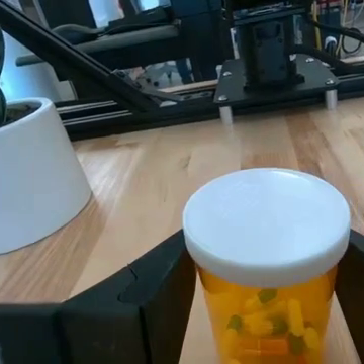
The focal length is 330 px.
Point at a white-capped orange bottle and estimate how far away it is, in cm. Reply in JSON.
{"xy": [266, 271], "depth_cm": 7.3}
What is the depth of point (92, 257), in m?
0.194
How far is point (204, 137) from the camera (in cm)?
32.4
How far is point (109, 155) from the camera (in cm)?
32.5
